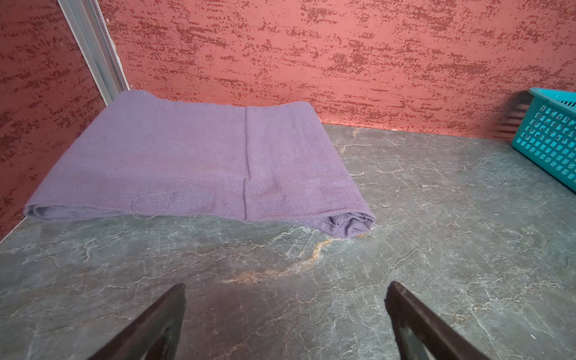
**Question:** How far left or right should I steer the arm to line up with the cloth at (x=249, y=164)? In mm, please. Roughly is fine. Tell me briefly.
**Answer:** Best guess: 50 millimeters to the left.

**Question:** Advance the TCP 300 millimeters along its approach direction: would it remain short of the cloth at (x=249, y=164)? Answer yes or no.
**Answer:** no

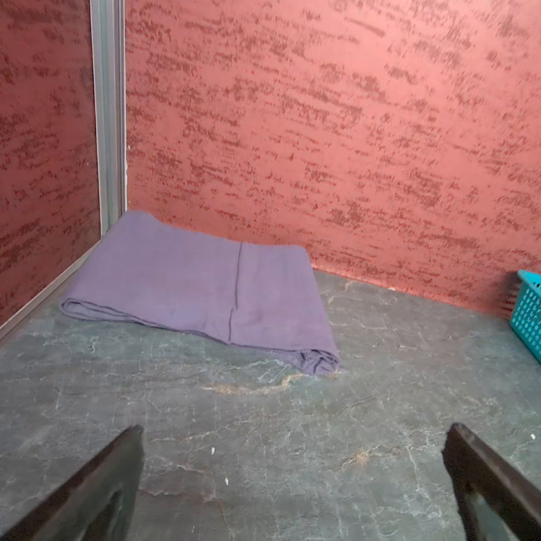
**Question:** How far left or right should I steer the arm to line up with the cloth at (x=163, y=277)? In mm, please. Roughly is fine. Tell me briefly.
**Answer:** Best guess: 184 millimeters to the left.

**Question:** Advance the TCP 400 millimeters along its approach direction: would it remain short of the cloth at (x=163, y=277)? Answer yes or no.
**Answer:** no

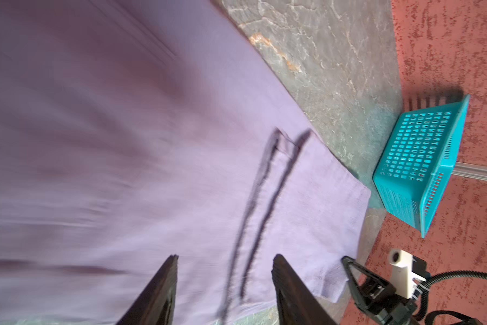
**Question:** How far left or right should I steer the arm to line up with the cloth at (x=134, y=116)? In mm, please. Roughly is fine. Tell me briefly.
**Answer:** Best guess: 65 millimeters to the left.

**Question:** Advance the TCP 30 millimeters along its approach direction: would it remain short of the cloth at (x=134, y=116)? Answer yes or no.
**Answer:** yes

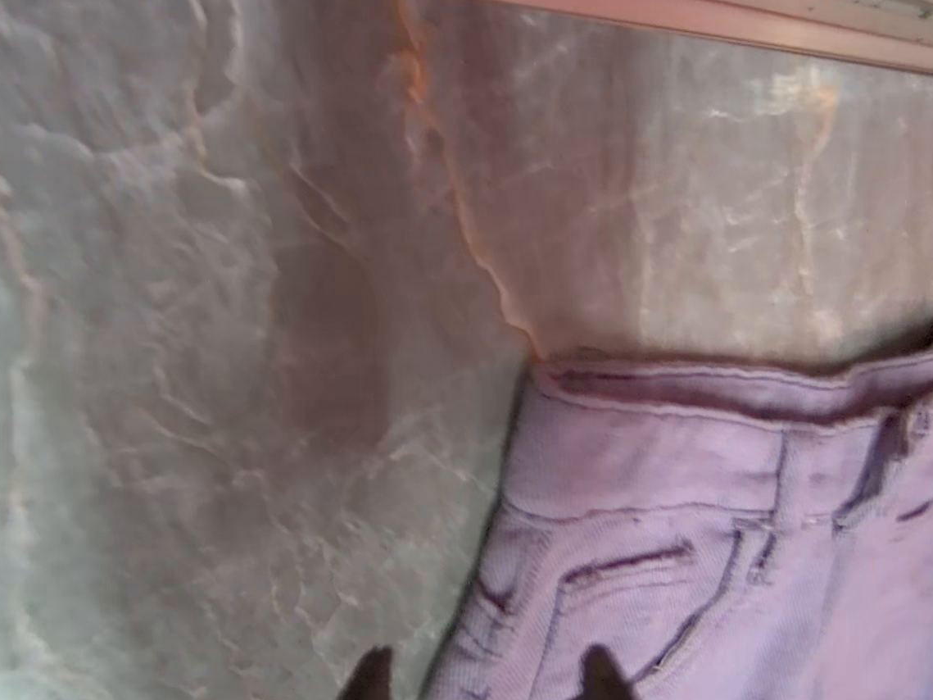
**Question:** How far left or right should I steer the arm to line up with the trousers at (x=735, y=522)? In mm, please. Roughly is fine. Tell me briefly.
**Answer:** Best guess: 83 millimeters to the right.

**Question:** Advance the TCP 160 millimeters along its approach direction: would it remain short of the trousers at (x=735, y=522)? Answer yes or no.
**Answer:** no

